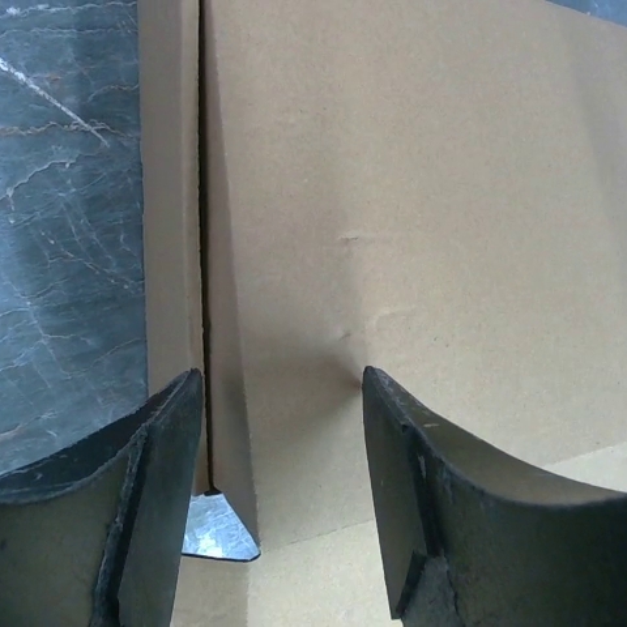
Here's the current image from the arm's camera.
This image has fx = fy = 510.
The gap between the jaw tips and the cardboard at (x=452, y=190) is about 8.8 cm.
